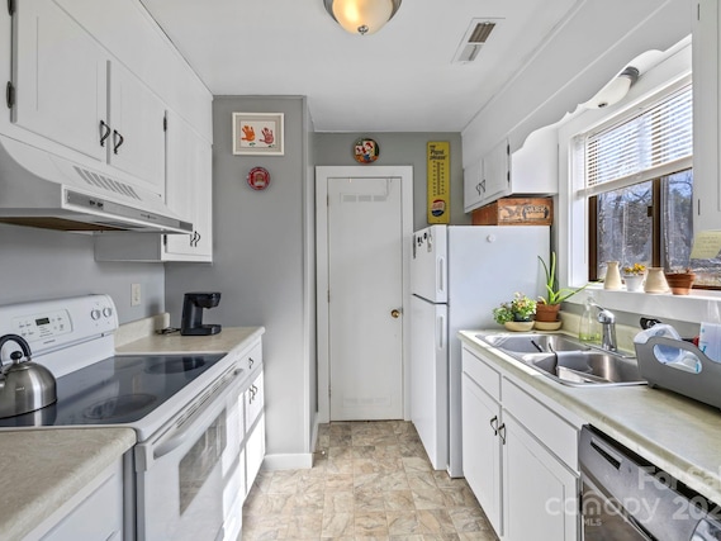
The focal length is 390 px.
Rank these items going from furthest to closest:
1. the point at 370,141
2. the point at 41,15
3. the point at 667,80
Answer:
the point at 370,141, the point at 667,80, the point at 41,15

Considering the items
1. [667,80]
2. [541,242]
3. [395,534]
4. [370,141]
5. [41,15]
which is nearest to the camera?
[41,15]

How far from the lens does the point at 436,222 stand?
338 cm

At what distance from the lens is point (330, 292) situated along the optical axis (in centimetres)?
336

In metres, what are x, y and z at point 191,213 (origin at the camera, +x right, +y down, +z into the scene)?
(-0.98, -0.33, 2.29)

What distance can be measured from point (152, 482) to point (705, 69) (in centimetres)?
184

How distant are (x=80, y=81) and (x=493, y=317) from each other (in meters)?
2.28

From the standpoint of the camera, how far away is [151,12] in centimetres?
178

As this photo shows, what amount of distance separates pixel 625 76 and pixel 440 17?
2.78 feet

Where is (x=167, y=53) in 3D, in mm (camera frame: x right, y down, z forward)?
(-968, -1090, 1990)

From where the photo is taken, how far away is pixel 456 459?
8.00 ft

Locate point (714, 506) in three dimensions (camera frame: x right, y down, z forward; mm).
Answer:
(680, 453, 752)

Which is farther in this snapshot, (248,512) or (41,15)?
(248,512)

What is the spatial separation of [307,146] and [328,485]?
2174 millimetres

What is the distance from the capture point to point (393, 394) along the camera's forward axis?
3.38m

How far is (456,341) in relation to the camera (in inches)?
96.0

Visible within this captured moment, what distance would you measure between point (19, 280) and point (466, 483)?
2.46 m

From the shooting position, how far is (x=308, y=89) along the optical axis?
253cm

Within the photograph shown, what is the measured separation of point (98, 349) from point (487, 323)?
2058 millimetres

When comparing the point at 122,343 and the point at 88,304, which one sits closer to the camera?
the point at 88,304

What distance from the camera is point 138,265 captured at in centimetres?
233

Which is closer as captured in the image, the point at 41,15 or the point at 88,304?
the point at 41,15

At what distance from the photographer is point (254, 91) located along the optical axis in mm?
2566
